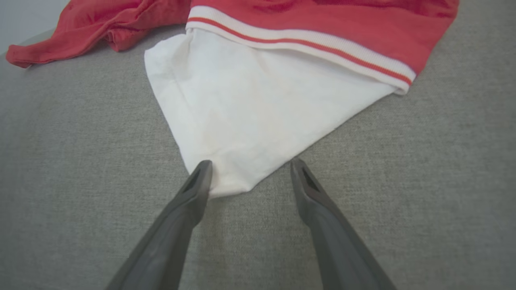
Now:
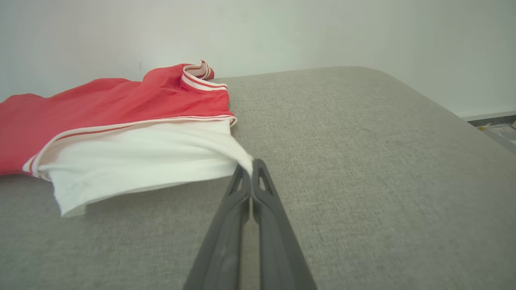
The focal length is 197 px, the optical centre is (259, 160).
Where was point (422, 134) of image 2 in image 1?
out of view
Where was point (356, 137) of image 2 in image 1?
out of view
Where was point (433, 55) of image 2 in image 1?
out of view
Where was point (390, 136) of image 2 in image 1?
out of view
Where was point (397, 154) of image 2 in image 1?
out of view
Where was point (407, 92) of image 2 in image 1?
out of view
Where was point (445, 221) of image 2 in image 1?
out of view
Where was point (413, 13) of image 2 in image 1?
out of view
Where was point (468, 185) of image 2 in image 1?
out of view
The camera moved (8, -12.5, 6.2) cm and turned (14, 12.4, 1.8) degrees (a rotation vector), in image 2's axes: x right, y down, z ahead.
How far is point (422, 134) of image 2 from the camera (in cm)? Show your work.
Same point in image 1: out of view, so can't triangulate
Depth: about 19.1 cm
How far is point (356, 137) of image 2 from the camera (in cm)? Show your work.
Same point in image 1: out of view, so can't triangulate
Depth: about 18.5 cm
